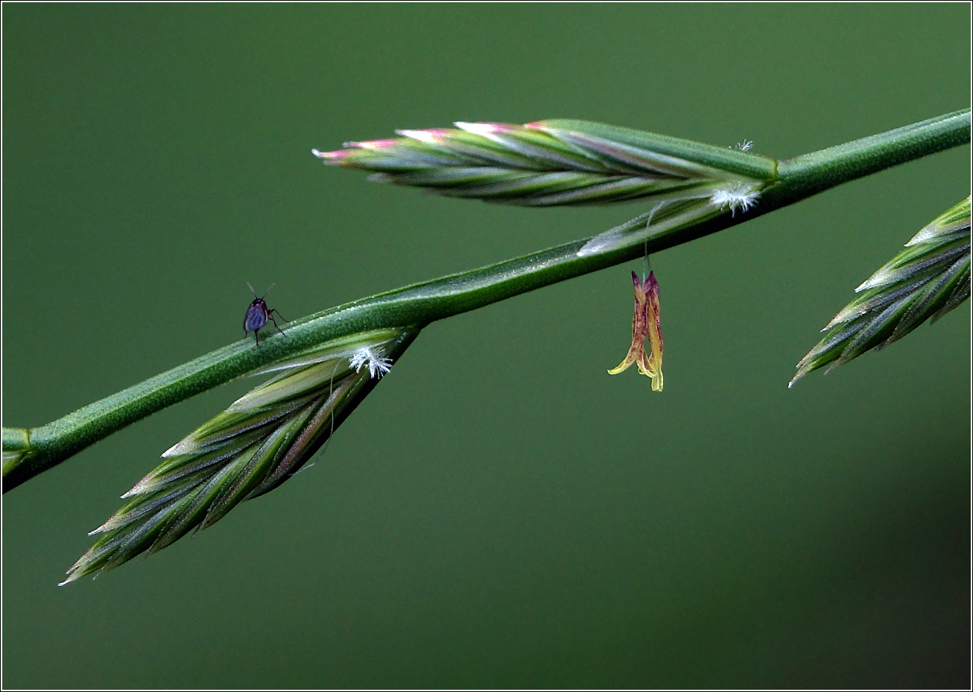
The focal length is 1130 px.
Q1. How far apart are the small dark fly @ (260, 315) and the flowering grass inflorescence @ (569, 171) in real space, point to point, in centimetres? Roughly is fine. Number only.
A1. 1

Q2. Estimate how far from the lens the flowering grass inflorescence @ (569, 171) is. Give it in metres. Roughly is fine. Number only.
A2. 0.03

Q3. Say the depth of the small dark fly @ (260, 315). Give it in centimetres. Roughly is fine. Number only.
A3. 4

